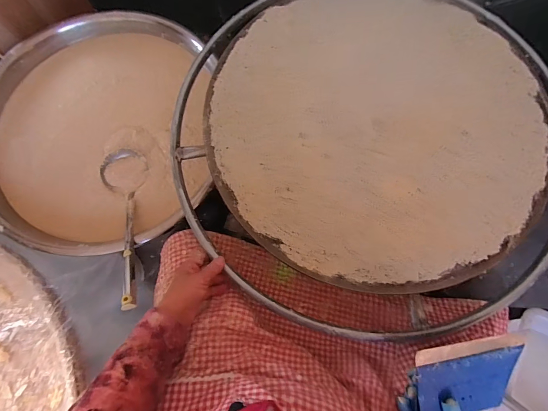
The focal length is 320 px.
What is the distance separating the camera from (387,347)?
0.546 meters

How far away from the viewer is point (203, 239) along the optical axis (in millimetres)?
526

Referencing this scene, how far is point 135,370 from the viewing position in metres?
0.384

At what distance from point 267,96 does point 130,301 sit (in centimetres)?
43.7

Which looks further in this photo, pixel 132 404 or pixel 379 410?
pixel 379 410

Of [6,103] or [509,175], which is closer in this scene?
[509,175]

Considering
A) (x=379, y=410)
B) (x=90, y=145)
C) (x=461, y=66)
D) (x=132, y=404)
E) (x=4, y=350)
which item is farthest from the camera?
(x=90, y=145)

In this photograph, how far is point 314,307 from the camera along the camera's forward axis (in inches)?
23.77

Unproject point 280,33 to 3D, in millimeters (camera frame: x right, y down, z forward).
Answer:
(12, -319, 585)

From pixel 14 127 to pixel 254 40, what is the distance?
619 mm

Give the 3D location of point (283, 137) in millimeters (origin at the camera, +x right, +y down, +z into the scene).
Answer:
(17, -115, 532)

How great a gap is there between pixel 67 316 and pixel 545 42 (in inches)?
59.16

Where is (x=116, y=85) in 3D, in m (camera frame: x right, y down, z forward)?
(-0.394, -0.302, 0.800)

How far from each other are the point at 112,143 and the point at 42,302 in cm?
36.8

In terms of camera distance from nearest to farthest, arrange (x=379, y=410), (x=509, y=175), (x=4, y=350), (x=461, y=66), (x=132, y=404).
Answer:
(x=132, y=404)
(x=379, y=410)
(x=509, y=175)
(x=461, y=66)
(x=4, y=350)

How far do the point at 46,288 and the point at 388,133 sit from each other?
0.692 meters

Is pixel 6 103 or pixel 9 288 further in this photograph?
pixel 6 103

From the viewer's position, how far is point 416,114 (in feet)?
1.762

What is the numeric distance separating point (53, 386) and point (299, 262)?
0.547 meters

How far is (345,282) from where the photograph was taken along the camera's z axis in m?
0.464

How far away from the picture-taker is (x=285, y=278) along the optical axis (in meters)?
0.616

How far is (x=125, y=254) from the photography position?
2.043 ft

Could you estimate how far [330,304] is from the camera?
1.974ft
